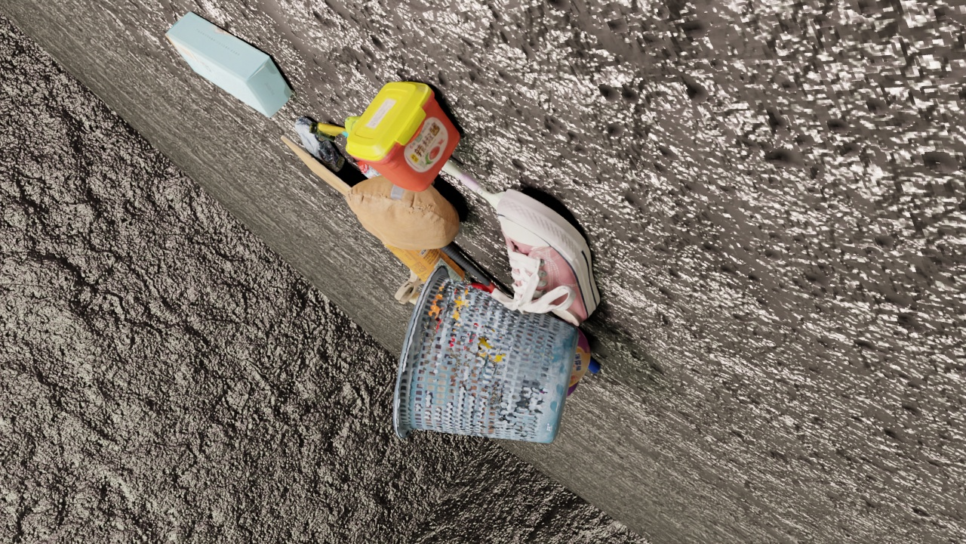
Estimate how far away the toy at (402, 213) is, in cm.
91.8
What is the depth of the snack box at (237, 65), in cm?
93.9
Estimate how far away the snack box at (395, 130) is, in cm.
68.8
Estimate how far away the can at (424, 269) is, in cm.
111.3
